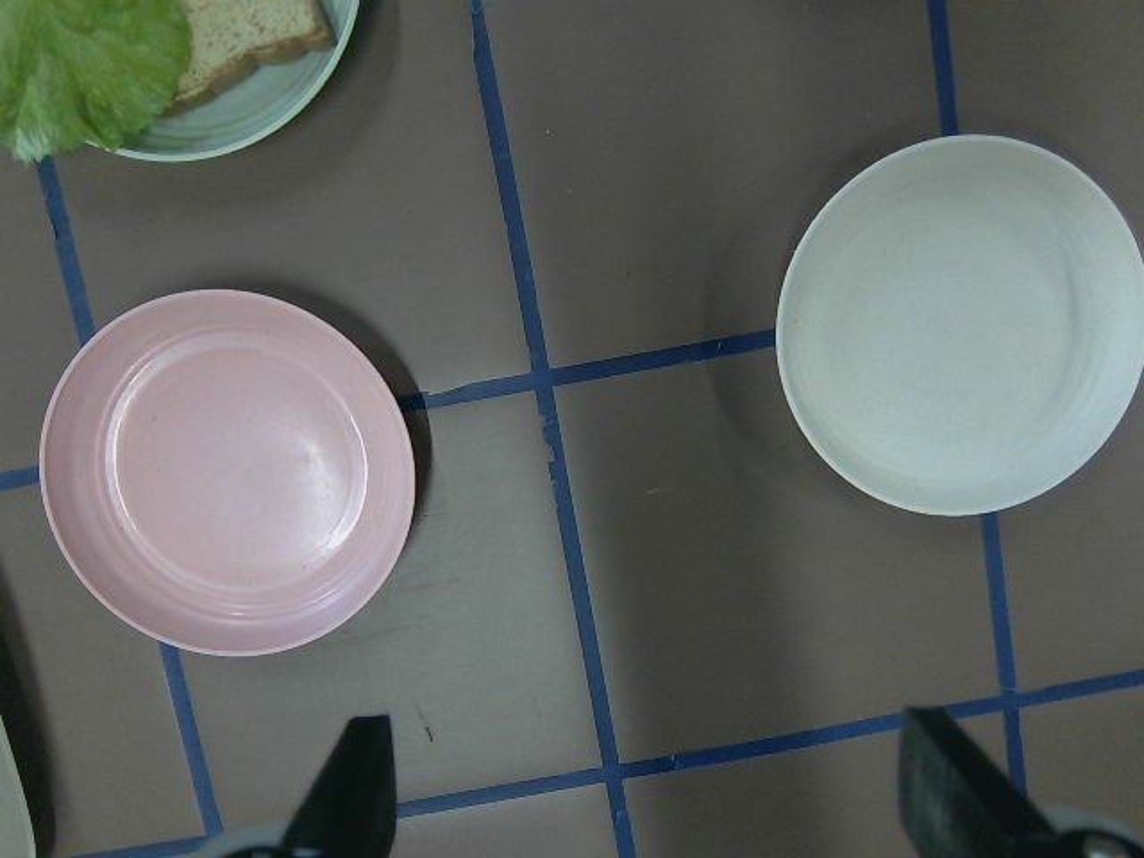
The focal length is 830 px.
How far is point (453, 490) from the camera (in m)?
0.477
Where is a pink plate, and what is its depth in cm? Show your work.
Pixel: (226, 471)
Opposite edges: (40, 473), (413, 473)
Size in the image = 413 - 40 = 373 px
Physical size ≈ 20.3 cm
Distance from the camera = focal length × physical size / size in the image = 830 × 20.3 / 373 = 45.2 cm
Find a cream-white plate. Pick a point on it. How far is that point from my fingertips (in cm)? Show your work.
Where the fingertips would meet: at (641, 729), depth ≈ 16.0 cm
Cream-white plate: at (960, 326), depth ≈ 46.3 cm
Forward = object depth - fingertip depth = 46.3 - 16.0 = 30.3 cm
Right of the fingertips ≈ 20.2 cm
Down from the fingertips ≈ -11.7 cm
Distance = √(forward² + right² + down²) = √(30.3² + 20.2² + (-11.7)²) = 38.2 cm
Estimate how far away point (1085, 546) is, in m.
0.487
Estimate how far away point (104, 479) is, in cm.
46.7
